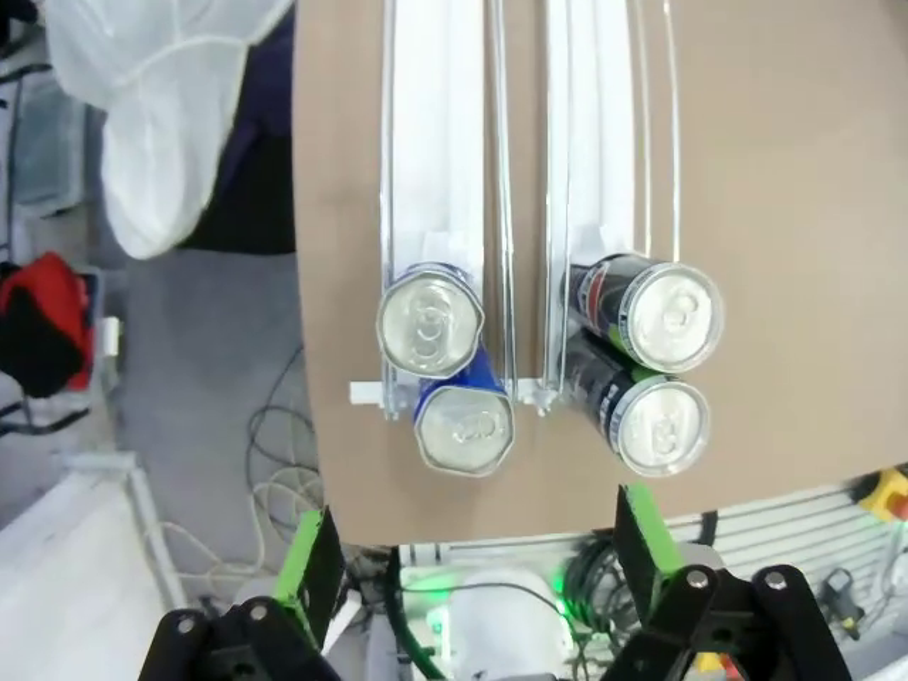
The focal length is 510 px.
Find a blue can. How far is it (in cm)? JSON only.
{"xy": [464, 410], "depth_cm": 25.1}
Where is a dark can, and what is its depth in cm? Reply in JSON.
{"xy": [657, 311], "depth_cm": 24.1}
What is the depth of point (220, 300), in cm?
127.8
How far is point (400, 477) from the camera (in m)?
0.413
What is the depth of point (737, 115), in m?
0.355
